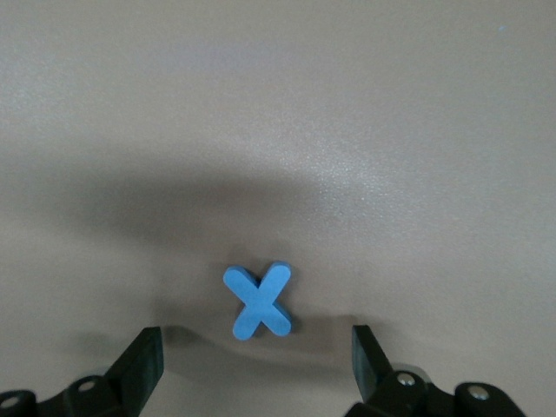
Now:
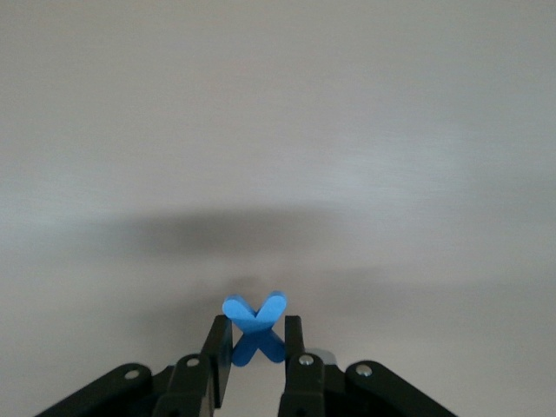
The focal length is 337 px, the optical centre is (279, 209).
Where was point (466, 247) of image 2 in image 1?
[297, 162]
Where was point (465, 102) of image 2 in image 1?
out of view
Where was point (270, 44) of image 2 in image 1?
out of view
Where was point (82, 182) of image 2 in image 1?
out of view
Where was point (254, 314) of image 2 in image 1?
moved
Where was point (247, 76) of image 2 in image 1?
out of view
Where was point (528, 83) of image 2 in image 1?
out of view
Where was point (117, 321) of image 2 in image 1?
out of view
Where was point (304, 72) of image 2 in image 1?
out of view
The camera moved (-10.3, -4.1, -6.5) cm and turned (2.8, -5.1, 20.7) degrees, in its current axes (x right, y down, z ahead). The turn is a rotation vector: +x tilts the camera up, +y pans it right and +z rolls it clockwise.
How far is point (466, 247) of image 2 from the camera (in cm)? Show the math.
Same point in image 1: (297, 162)
Lens distortion: small
Corrected for the turn = (297, 162) rotated by (-2.8, 5.1, -20.7) degrees = (312, 169)
Disparity in x = 312 − 466 = -154 px
Pixels from centre = 312 − 279 = 33 px
Depth = (focal length × move right − pixels from centre × move ahead) / disparity = (337 × (-10.3) − 33 × (-6.5)) / (-154) = (-3471.1 − (-214.5)) / (-154) = -3256.6 / (-154) = 21.1 cm
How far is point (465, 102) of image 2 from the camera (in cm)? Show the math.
Same point in image 1: out of view, so can't triangulate
Estimated depth ≈ 20.7 cm
